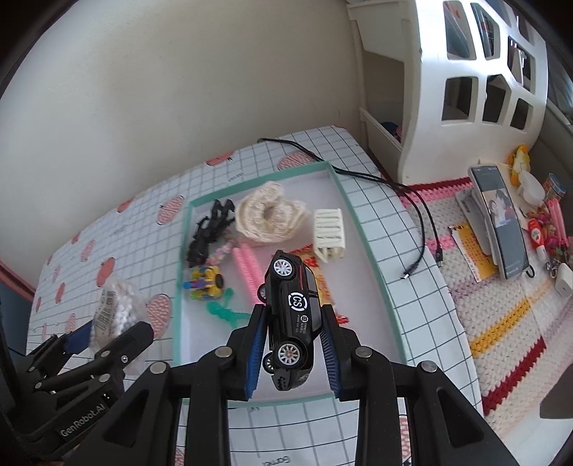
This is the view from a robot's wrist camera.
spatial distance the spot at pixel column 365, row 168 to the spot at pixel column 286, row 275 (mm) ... 287
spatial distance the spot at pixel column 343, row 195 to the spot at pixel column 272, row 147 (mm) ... 224
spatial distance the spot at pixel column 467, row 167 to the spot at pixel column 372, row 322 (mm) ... 307
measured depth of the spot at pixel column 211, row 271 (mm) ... 236
